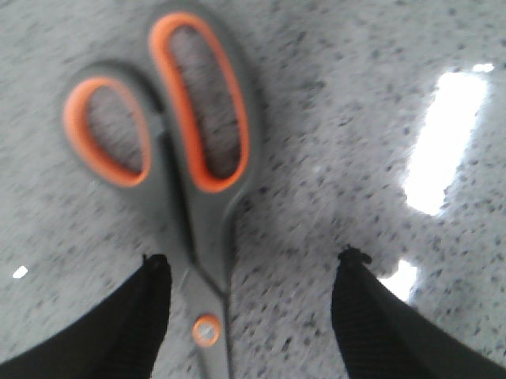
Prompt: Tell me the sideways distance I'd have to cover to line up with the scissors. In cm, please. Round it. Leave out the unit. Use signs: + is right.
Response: -2

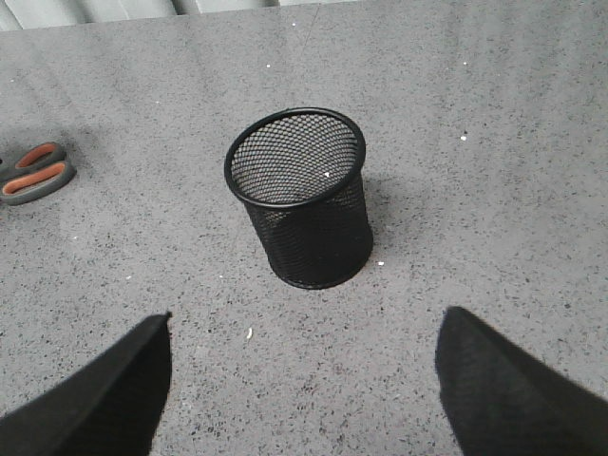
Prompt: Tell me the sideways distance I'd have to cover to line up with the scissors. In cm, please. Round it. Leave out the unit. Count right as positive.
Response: -26

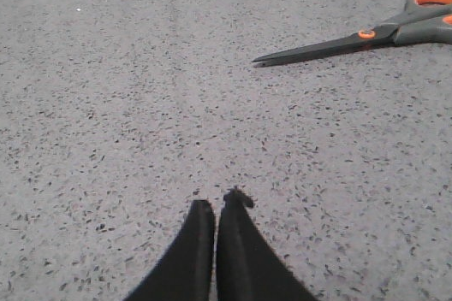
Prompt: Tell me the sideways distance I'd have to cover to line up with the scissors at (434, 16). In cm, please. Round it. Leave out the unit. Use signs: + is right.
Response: 16

